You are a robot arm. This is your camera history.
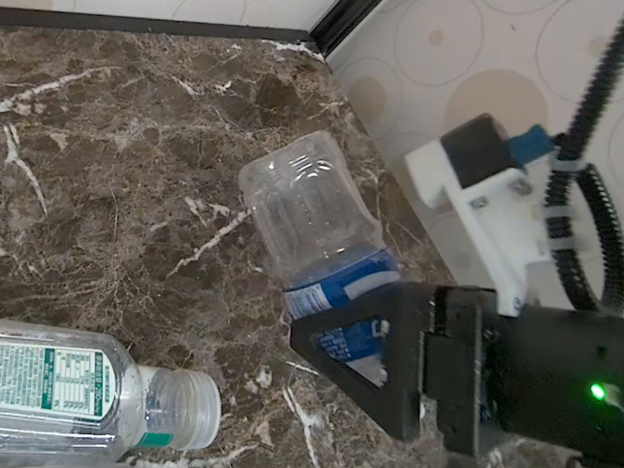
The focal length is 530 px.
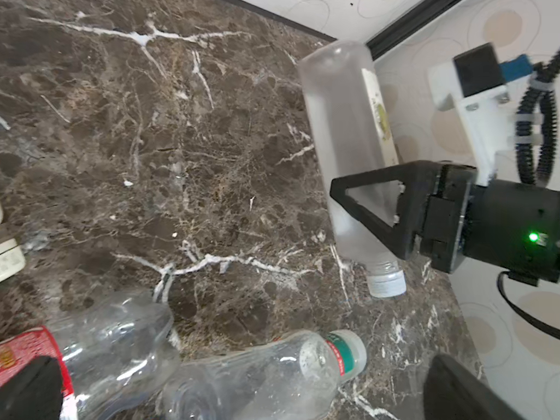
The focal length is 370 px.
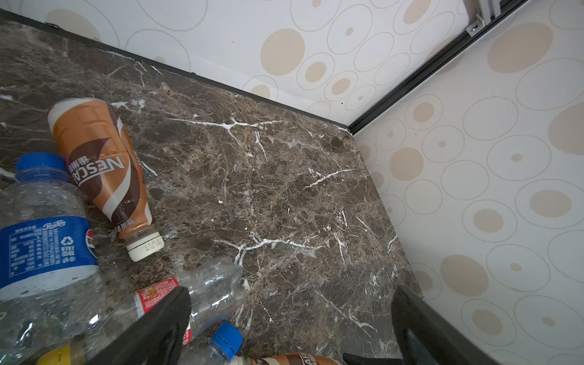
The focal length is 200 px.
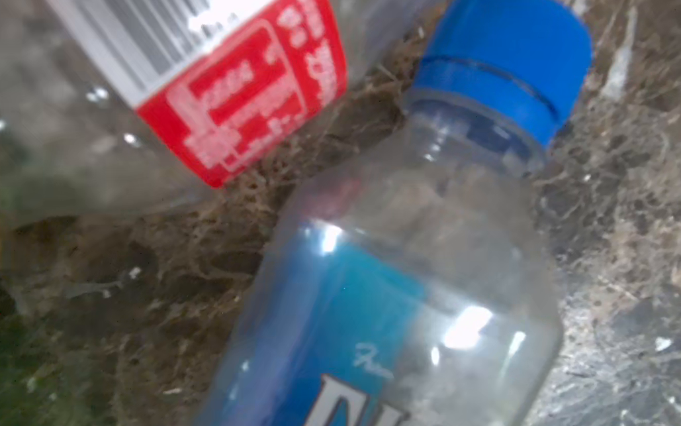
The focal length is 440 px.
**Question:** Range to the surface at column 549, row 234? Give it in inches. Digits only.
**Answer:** 5.1

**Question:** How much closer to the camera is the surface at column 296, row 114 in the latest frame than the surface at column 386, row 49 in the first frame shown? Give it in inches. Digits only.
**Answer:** 24.7

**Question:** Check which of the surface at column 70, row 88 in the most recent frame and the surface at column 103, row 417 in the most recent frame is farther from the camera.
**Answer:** surface at column 103, row 417 in the most recent frame

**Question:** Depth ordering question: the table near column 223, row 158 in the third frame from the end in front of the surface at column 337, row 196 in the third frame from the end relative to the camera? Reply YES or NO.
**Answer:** NO

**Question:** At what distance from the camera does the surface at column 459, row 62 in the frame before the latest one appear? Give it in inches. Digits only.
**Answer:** 22.6

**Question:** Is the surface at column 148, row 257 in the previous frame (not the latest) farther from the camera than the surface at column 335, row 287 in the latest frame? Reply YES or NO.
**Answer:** YES

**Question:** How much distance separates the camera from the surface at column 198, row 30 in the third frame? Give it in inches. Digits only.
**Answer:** 14.6

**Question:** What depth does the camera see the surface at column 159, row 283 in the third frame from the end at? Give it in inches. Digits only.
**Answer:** 11.4

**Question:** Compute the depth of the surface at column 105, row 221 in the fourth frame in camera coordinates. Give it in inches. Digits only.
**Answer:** 4.4

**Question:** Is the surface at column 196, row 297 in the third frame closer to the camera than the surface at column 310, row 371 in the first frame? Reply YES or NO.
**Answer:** YES

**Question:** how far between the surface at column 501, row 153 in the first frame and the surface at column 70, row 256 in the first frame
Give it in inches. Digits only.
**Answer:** 10.0

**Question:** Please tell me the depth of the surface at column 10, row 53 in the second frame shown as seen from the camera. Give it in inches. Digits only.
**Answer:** 9.8

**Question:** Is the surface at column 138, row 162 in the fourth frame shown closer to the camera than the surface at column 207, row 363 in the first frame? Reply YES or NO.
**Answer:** YES

